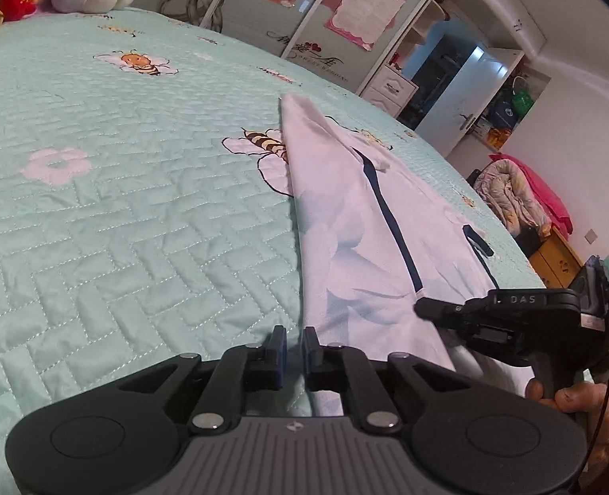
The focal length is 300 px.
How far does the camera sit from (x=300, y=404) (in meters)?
0.13

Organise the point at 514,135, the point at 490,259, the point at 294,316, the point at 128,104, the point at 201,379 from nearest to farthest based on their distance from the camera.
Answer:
1. the point at 201,379
2. the point at 294,316
3. the point at 128,104
4. the point at 490,259
5. the point at 514,135

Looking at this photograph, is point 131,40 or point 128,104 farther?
point 131,40

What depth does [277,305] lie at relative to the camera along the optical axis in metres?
0.17

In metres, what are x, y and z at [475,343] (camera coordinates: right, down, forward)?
(0.152, 0.083, 0.220)

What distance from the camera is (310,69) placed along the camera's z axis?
6.659ft

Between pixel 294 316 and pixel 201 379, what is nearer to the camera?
pixel 201 379

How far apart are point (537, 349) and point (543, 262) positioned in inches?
65.78

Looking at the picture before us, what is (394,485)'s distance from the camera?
1.57 inches

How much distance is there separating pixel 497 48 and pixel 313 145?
340.9 cm

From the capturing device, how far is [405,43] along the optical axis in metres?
2.04

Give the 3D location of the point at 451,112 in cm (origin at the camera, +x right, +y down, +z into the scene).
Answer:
(155.3, -143.6, 262.7)

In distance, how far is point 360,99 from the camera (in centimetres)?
135.6

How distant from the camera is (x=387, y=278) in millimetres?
240

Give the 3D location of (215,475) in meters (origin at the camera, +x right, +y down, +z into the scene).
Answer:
(-0.016, 0.042, 0.041)

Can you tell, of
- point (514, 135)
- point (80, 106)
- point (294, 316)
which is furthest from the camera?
point (514, 135)

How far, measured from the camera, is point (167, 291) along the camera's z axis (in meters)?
0.14

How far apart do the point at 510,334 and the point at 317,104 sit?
0.66m

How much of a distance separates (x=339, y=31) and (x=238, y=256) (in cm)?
236.4

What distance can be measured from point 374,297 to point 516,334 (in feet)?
0.43

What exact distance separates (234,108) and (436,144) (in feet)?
9.51

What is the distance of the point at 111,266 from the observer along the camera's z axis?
12.6 centimetres
